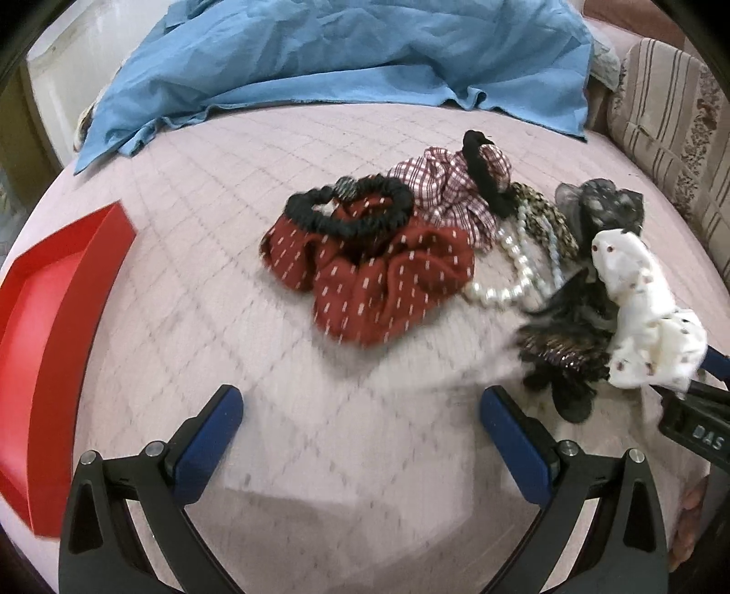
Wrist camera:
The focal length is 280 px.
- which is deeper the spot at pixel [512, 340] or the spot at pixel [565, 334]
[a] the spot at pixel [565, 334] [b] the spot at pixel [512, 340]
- [b] the spot at pixel [512, 340]
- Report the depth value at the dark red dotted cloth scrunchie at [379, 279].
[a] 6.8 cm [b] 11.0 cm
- [b] 11.0 cm
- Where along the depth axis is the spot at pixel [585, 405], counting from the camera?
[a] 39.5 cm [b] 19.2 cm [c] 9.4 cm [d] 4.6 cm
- [c] 9.4 cm
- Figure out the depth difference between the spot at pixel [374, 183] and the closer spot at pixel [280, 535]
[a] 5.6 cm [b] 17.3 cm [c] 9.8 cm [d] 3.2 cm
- [a] 5.6 cm
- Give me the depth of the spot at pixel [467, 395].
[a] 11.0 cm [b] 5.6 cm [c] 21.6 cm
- [a] 11.0 cm
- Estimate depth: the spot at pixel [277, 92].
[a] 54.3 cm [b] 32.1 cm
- [b] 32.1 cm
